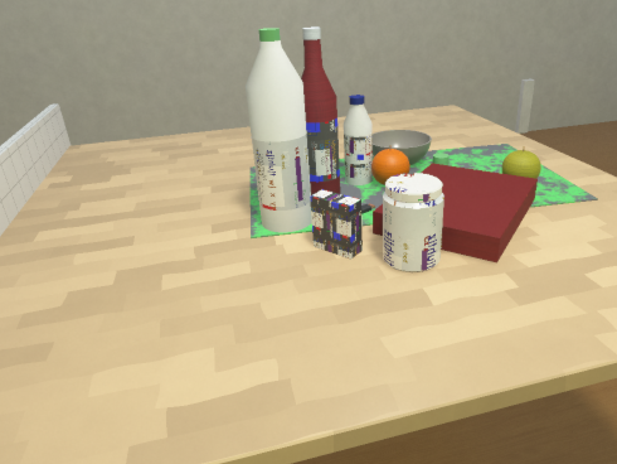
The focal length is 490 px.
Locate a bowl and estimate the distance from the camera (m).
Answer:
[402,141], 1.121 m

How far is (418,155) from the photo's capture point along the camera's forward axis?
1018 millimetres

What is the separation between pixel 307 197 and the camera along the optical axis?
81.3 centimetres

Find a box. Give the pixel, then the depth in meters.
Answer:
(477, 209), 0.749 meters

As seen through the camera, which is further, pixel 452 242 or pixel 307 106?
pixel 307 106

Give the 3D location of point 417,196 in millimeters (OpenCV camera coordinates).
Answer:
(142, -47, 627)

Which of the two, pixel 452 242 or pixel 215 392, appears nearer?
pixel 215 392

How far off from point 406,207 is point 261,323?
9.34 inches

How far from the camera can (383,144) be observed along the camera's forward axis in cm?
111.9

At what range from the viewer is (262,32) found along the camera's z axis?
704 millimetres

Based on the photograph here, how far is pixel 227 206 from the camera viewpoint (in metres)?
0.936

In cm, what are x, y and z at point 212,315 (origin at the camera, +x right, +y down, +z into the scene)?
(-12.1, 10.5, 62.8)

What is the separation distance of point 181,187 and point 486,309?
685 mm

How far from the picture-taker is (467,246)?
69.9 centimetres

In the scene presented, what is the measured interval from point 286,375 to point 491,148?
845 millimetres

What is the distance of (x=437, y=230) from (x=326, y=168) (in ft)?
0.973

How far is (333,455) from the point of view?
1.255 meters

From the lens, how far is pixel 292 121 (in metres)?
0.739

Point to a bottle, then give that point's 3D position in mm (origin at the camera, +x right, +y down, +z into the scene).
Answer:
[278, 136], at (-44, -144, 742)
